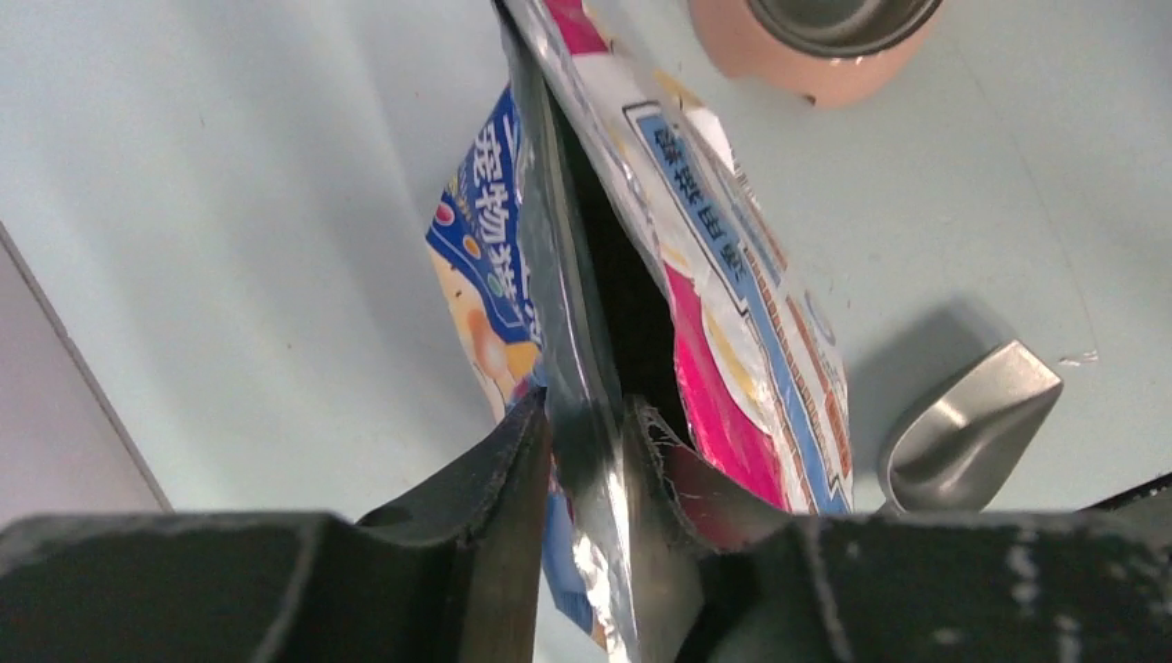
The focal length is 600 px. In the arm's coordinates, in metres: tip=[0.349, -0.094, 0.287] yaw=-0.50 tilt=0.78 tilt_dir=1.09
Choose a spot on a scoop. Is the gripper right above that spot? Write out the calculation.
Scoop: pixel (966, 431)
Where the gripper would land: (580, 403)
Offset right in the image ≈ 0.270 m
Offset up in the image ≈ -0.085 m
Image right, in the arm's axes = (cos(yaw), sin(yaw)) = (cos(-0.50), sin(-0.50)) = (0.878, -0.479)
Image up, in the arm's axes = (-sin(yaw), cos(yaw)) = (0.479, 0.878)
Move = offset right × image right + offset up × image up = 0.270 × (0.878, -0.479) + (-0.085) × (0.479, 0.878) = (0.196, -0.204) m
New position = tip + move = (0.349, -0.094) + (0.196, -0.204) = (0.545, -0.298) m
Length of the move = √(0.196² + (-0.204)²) = 0.283 m
Lined up (within 0.02 m)? 0.283 ≥ 0.02, so no
